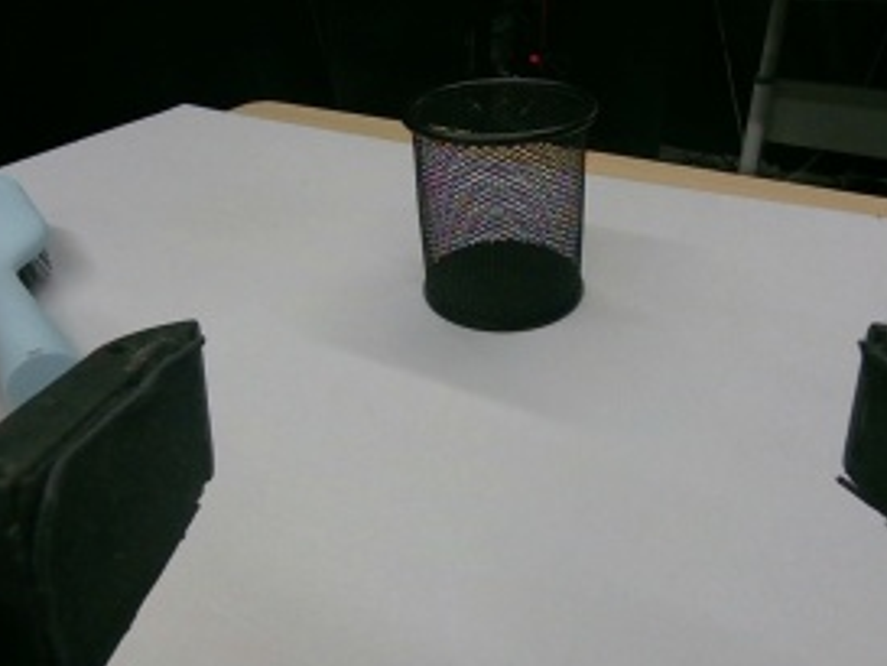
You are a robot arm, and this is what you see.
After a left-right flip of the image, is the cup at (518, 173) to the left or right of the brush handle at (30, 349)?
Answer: Left
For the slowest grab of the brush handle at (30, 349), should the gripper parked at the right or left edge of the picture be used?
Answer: Right
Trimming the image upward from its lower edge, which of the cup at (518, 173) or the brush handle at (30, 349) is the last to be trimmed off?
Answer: The cup
